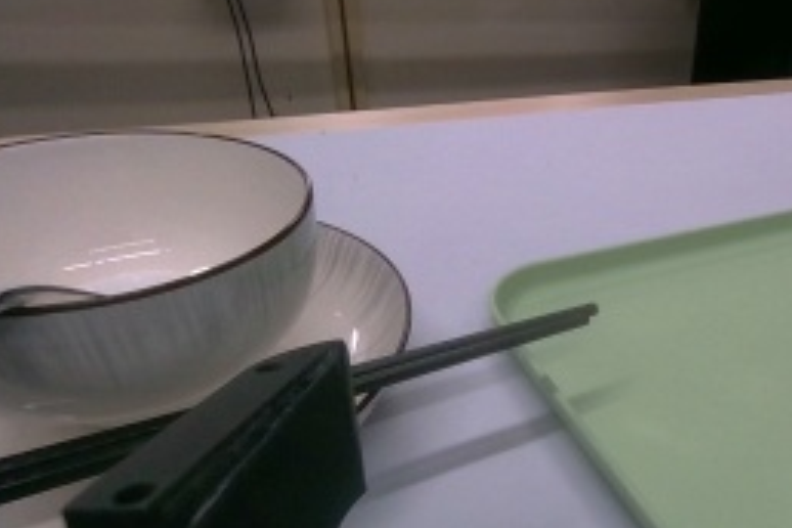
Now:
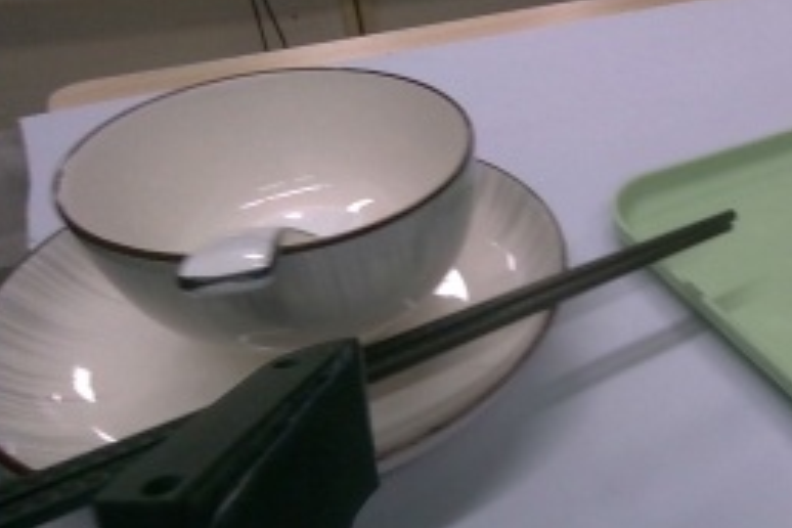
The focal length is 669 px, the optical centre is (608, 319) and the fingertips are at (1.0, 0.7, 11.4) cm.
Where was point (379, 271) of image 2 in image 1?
[159, 339]
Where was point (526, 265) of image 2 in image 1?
[372, 346]
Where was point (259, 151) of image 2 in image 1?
[97, 211]
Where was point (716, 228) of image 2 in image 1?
[575, 321]
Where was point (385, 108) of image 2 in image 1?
[224, 175]
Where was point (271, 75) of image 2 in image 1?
[109, 136]
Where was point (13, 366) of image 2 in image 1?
out of view
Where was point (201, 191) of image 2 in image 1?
[22, 247]
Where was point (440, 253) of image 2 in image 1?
[255, 326]
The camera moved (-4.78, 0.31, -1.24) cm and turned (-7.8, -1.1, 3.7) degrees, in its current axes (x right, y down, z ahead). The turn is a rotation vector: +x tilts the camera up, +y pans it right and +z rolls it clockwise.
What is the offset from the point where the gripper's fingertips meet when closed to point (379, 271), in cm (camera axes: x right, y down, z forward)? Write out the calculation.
In image 1: (159, 339)
Lens distortion: small
With the camera's turn undone = (159, 339) rotated by (7.8, 1.1, -3.7) degrees = (176, 276)
Shift in x = 176 - 379 = -203 px
Pixels from centre = 176 - 608 = -432 px
Depth = (focal length * move right - pixels from centre * move ahead) / shift = (669 * (-4.78) - (-432) * (-1.24)) / (-203) = (-3197.82 - 535.68) / (-203) = -3733.5 / (-203) = 18.4 cm
Right of the camera = (x - centre x) * depth / focal length = (379 - 608) * 18.4 / 669 = -6.3 cm
Down from the camera = (y - centre y) * depth / focal length = (271 - 319) * 18.4 / 669 = -1.3 cm
Offset = (right, down, depth) - fingertips = (-6.3, -1.3, 18.4) - (1.0, 0.7, 11.4) = (-7.3, -2.0, 7.0) cm
Would closing now pinch that exact spot? no
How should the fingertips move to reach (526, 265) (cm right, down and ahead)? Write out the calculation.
In image 1: (372, 346)
Lens distortion: small
With the camera's turn undone = (372, 346) rotated by (7.8, 1.1, -3.7) degrees = (385, 270)
Shift in x = 385 - 526 = -141 px
Pixels from centre = 385 - 608 = -223 px
Depth = (focal length * move right - pixels from centre * move ahead) / shift = (669 * (-4.78) - (-223) * (-1.24)) / (-141) = (-3197.82 - 276.52) / (-141) = -3474.34 / (-141) = 24.6 cm
Right of the camera = (x - centre x) * depth / focal length = (526 - 608) * 24.6 / 669 = -3.0 cm
Down from the camera = (y - centre y) * depth / focal length = (265 - 319) * 24.6 / 669 = -2.0 cm
Offset = (right, down, depth) - fingertips = (-3.0, -2.0, 24.6) - (1.0, 0.7, 11.4) = (-4.0, -2.7, 13.2) cm
Would closing now pinch that exact spot? no
